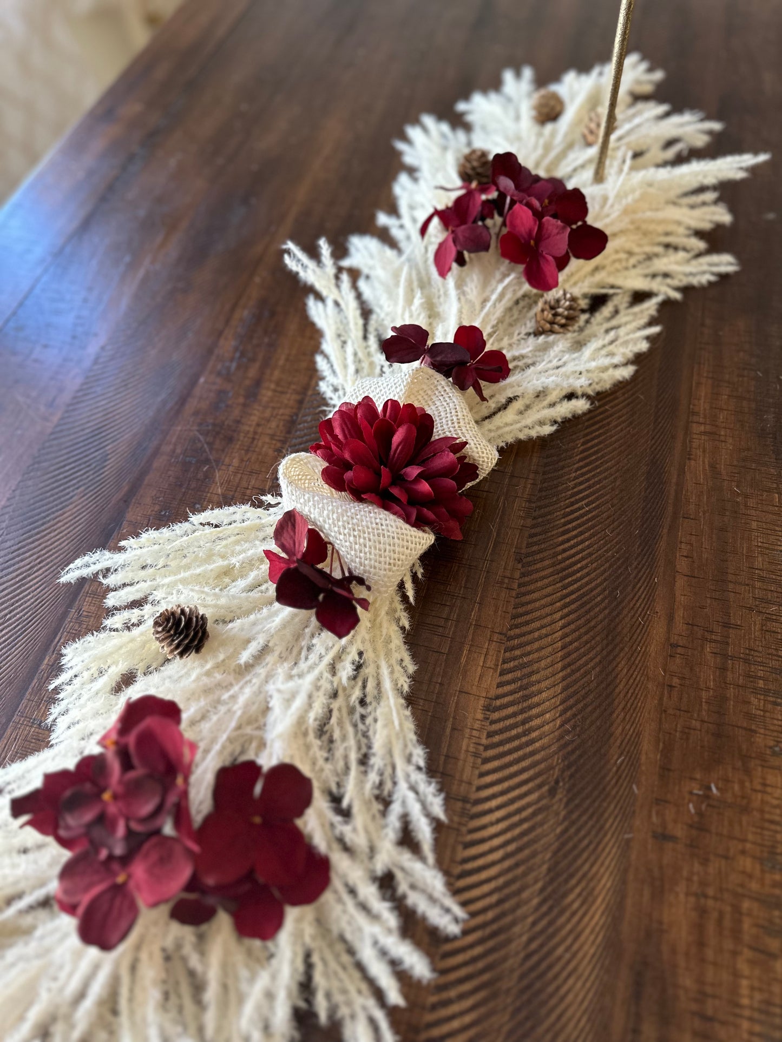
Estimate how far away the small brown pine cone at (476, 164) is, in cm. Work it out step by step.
Edge pixels: (474, 148), (474, 184)
Real size ≈ 3.7 cm
Size in the image = 184 - 148 = 36 px
Focal length ≈ 770 px
Distance from the camera = focal length × real size / size in the image = 770 × 3.7 / 36 = 79.1 cm
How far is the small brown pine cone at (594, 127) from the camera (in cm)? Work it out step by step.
Edge pixels: (598, 108), (587, 146)
Real size ≈ 4.2 cm
Size in the image = √((598 - 587)² + (146 - 108)²) = 40 px
Distance from the camera = focal length × real size / size in the image = 770 × 4.2 / 40 = 80.8 cm
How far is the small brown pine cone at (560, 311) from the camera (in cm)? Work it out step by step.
Edge pixels: (535, 311), (581, 311)
Real size ≈ 4.1 cm
Size in the image = 581 - 535 = 46 px
Distance from the camera = focal length × real size / size in the image = 770 × 4.1 / 46 = 68.6 cm
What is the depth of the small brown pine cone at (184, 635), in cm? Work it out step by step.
Edge pixels: (152, 632), (208, 632)
Real size ≈ 3.8 cm
Size in the image = 208 - 152 = 56 px
Distance from the camera = focal length × real size / size in the image = 770 × 3.8 / 56 = 52.2 cm
